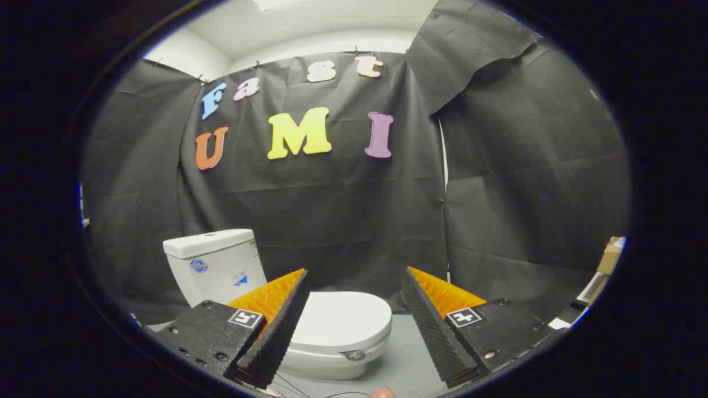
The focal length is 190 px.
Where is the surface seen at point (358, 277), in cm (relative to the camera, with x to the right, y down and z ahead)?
(2.8, 59.3, 113.1)

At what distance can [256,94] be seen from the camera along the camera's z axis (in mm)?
1002

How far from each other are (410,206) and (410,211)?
3.4 centimetres

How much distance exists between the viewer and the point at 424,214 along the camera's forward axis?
975 millimetres

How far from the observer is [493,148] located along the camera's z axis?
20.90 inches

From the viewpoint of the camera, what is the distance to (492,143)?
0.53m

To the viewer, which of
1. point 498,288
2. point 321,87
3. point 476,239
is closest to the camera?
point 498,288

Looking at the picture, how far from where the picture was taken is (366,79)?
3.163 ft

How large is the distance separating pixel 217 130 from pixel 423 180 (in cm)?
149.1

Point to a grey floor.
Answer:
[405,357]

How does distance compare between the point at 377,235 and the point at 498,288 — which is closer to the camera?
the point at 498,288

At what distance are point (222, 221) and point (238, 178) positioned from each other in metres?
0.37

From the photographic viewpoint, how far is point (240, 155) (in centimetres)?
103.2

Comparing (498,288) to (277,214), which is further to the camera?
(277,214)

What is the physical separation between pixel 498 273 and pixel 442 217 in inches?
18.97

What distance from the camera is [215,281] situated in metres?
0.37

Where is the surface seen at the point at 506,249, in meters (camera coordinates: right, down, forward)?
(0.559, 0.214, 0.482)

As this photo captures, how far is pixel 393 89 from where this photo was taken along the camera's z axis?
0.96 metres
